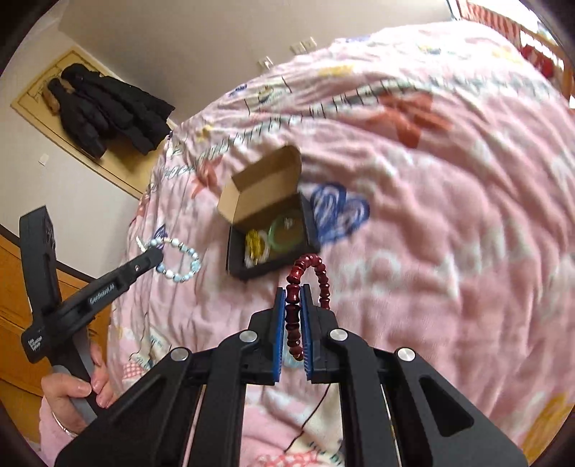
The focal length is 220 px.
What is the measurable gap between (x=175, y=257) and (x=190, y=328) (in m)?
0.206

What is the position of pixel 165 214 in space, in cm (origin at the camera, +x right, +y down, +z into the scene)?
(-41.3, -7.6, 65.5)

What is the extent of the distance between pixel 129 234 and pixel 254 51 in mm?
1577

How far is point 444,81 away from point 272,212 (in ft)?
1.526

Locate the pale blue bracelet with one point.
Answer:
(178, 260)

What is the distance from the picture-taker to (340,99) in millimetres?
422

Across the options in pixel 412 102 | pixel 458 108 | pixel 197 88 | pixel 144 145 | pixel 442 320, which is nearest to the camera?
pixel 442 320

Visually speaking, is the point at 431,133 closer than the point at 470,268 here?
No

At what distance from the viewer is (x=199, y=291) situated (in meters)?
0.410

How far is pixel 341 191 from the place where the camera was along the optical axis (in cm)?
34.6

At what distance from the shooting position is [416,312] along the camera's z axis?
0.213 m

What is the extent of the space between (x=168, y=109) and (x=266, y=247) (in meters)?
2.155

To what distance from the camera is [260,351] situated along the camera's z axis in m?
0.075

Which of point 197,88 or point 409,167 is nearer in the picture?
point 409,167

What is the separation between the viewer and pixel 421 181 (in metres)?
0.268

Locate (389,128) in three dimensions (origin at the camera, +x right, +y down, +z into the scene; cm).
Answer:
(17.8, -19.5, 33.0)

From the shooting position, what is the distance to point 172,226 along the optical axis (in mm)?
588

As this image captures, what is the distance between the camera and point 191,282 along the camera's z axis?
43.7 cm

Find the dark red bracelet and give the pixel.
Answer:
[306,283]
